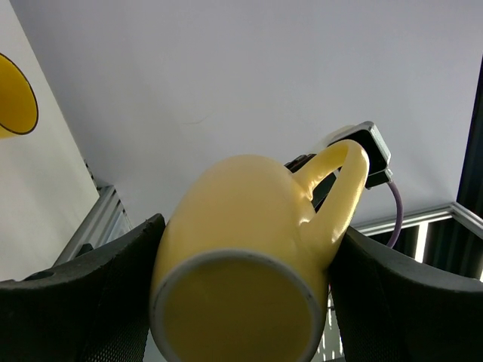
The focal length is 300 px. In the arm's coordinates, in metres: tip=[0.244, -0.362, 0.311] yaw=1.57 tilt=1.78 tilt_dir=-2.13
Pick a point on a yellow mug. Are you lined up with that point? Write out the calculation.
Yellow mug: at (247, 250)
Spot straight below the gripper: left of the image
Error right in the image ≈ 0.010 m
Error up in the image ≈ -0.064 m
Image right, in the arm's axes = (cos(yaw), sin(yaw)) = (cos(1.57), sin(1.57)) = (0.001, 1.000)
Image up, in the arm's axes = (-sin(yaw), cos(yaw)) = (-1.000, 0.001)
Move = error right × image right + error up × image up = 0.010 × (0.001, 1.000) + (-0.064) × (-1.000, 0.001) = (0.064, 0.010) m
Goal = tip + move = (0.244, -0.362) + (0.064, 0.010) = (0.308, -0.352) m
Distance to move = √(0.064² + 0.010²) = 0.065 m
Lined up (within 0.02 m)? 0.065 ≥ 0.02, so no
